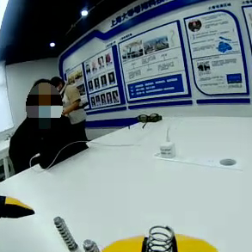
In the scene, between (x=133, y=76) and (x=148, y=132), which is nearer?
(x=148, y=132)

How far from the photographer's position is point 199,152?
479mm

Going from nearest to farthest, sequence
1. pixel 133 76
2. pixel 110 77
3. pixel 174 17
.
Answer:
pixel 174 17 → pixel 133 76 → pixel 110 77

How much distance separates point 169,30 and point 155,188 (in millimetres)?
2396

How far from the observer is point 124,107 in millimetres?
3229

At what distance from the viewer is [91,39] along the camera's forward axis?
3.40m

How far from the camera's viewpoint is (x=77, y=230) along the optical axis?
26.0 centimetres

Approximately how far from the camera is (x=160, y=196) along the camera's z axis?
314mm

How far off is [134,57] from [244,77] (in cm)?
167.1

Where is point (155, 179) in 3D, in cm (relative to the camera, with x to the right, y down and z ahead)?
(6.4, 11.8, 38.5)

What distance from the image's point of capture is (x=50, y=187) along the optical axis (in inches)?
18.02

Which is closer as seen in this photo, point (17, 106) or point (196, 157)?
point (196, 157)

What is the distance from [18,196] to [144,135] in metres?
0.57

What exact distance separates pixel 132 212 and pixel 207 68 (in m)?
2.12

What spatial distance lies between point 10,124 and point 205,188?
4758 mm

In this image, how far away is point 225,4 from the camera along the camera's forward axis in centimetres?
153.5

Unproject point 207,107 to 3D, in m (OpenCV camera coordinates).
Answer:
(1.015, -0.261, 2.110)

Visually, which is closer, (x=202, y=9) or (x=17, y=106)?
(x=202, y=9)

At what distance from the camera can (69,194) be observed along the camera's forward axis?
0.40 m

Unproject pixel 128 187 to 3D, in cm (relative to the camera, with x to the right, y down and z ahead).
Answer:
(0.3, 13.2, 37.4)

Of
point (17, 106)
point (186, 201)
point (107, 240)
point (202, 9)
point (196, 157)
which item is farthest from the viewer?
point (17, 106)

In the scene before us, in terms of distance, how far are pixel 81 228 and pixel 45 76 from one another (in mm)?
5026

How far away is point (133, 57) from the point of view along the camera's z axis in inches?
108.39
